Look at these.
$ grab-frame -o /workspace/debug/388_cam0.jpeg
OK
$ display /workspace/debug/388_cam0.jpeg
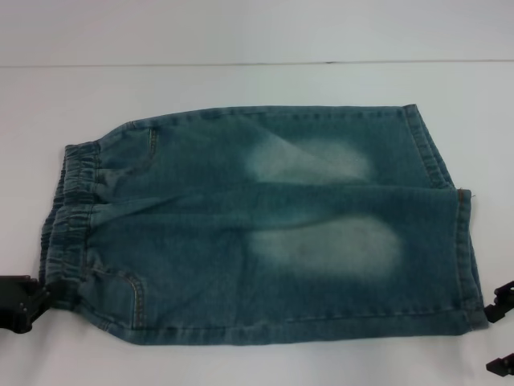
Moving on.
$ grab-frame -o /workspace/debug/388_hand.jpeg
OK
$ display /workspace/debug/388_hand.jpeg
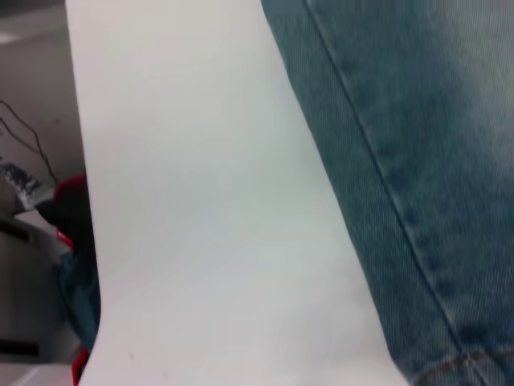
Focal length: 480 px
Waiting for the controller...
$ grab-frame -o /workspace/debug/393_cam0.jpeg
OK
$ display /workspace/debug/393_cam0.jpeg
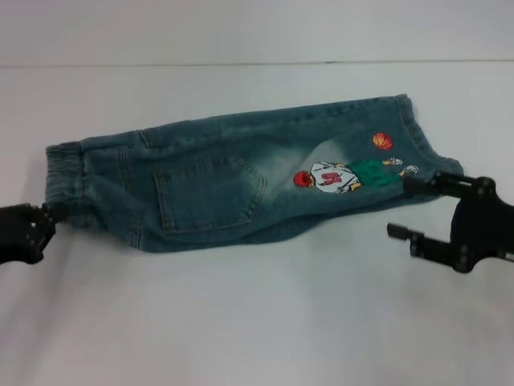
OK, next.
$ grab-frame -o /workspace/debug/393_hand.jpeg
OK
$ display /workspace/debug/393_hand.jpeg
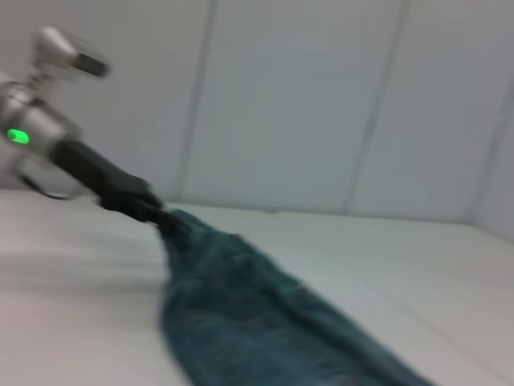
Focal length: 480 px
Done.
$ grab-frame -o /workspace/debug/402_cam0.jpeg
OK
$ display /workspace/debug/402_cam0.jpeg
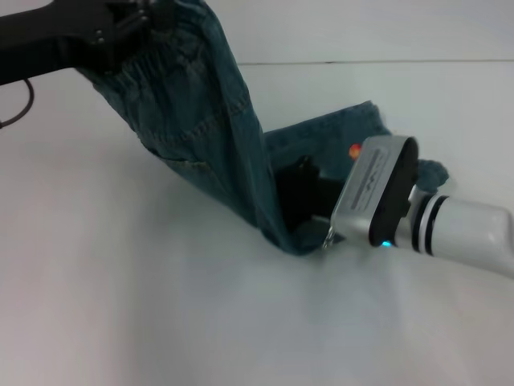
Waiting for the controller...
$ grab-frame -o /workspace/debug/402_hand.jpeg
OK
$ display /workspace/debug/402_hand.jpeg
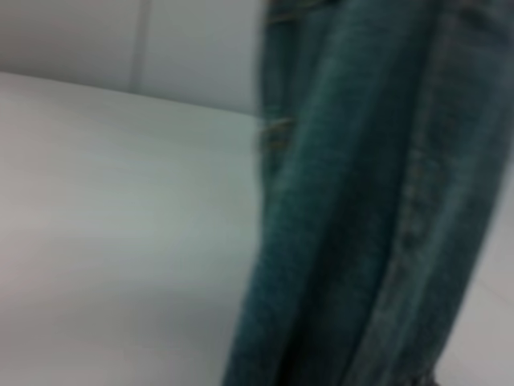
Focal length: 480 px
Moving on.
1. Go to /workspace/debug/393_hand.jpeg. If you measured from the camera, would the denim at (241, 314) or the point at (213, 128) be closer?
The denim at (241, 314).
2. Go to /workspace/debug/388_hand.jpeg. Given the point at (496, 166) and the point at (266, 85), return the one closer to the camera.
The point at (496, 166).
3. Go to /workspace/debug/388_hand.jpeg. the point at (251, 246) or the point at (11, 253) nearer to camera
The point at (251, 246).
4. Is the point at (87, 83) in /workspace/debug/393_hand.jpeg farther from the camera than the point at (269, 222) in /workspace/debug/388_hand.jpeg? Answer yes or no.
Yes.
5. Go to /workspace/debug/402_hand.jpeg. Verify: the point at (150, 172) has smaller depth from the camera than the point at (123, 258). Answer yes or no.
No.
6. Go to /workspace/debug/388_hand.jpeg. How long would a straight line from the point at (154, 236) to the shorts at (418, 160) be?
Approx. 5.6 inches.
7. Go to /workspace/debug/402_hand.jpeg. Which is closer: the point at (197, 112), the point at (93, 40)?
The point at (93, 40).
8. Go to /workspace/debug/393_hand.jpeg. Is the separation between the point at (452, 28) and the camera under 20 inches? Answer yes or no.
No.
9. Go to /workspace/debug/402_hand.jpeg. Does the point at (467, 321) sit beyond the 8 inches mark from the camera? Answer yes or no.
Yes.
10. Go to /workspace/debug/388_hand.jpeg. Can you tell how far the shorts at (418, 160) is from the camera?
Approx. 9.6 inches.
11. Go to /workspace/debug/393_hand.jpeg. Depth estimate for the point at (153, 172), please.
Approx. 33.9 inches.
